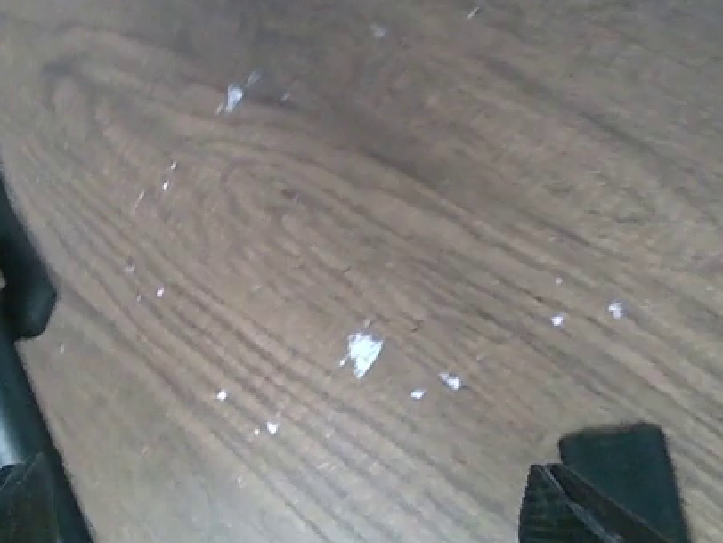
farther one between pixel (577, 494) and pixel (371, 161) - Pixel (371, 161)
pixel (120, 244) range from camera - 38.9 cm
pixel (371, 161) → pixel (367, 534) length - 17.6 cm
